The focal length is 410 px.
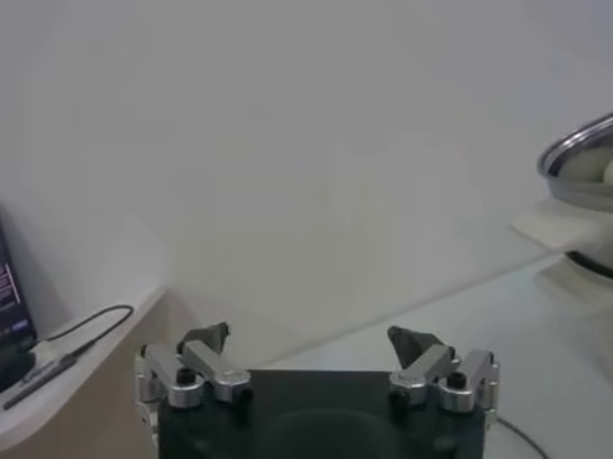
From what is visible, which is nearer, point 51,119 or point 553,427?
point 553,427

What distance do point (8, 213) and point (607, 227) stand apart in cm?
81.1

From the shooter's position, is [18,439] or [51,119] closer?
[18,439]

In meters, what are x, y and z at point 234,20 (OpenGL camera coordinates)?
(-0.106, 0.306, -0.597)

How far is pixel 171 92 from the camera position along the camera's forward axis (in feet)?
2.044

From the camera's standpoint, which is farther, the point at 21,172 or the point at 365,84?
the point at 21,172

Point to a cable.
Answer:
(94, 324)

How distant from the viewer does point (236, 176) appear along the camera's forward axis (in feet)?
2.125

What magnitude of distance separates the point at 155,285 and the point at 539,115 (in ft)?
2.167

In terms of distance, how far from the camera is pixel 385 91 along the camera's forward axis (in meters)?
0.611

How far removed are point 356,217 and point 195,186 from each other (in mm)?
262

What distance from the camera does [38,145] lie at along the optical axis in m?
0.647

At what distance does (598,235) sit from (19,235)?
0.798 metres

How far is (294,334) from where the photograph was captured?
0.702 metres

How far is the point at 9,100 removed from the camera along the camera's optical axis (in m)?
0.633

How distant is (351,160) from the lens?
63.5cm

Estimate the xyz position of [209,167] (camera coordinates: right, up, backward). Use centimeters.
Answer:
(-15.4, 9.7, -64.6)

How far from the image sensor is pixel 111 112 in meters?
0.632
